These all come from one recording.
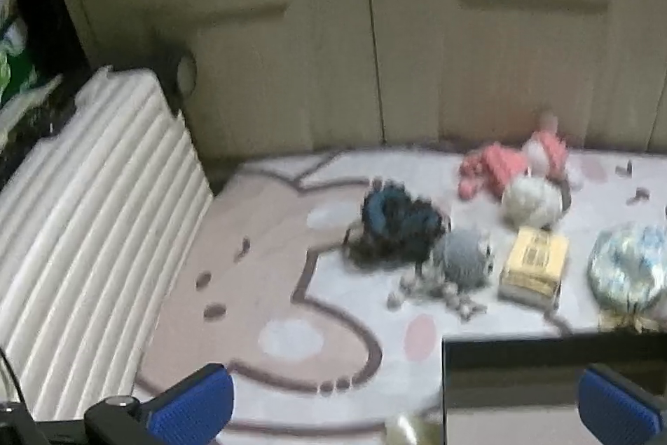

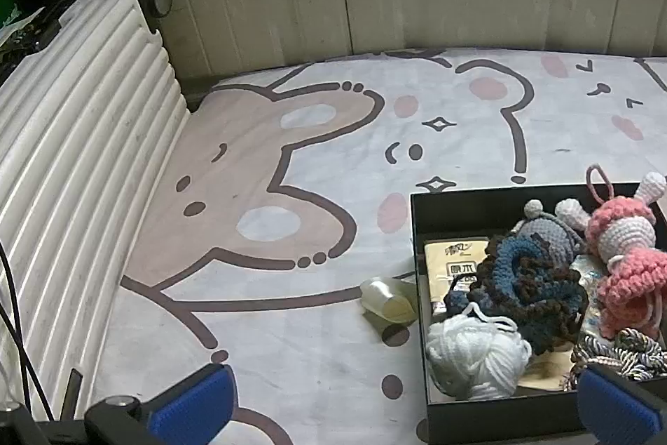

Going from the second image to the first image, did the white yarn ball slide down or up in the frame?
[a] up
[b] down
a
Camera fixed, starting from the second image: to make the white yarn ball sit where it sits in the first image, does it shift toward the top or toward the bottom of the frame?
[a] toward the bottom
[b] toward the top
b
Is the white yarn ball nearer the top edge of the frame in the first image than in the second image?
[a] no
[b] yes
b
